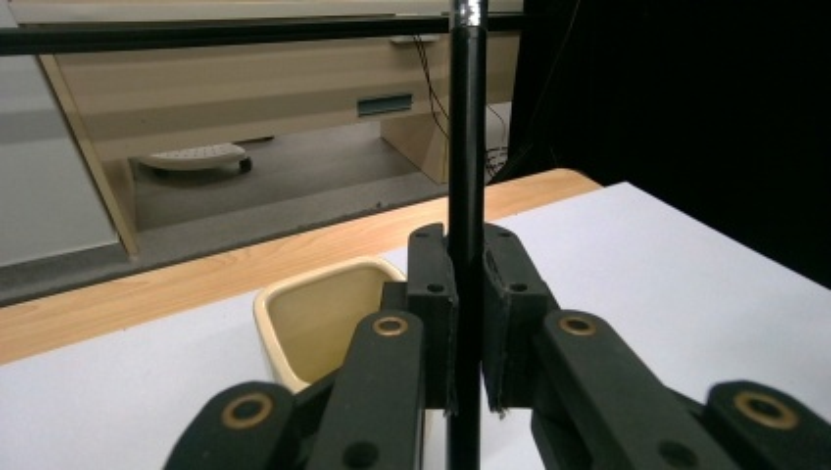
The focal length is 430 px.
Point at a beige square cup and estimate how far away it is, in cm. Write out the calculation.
Location: (312, 306)
Edge pixels: (265, 350), (397, 269)
Apparent size = √((397 − 265)² + (350 − 269)²) = 155 px
Real size ≈ 8.2 cm
Distance from the camera = focal length × real size ÷ apparent size = 430 × 8.2 ÷ 155 = 22.7 cm
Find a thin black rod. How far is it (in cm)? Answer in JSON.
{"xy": [465, 439], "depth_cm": 9.0}
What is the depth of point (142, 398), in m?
0.29
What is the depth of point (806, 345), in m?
0.35
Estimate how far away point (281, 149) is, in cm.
204.4
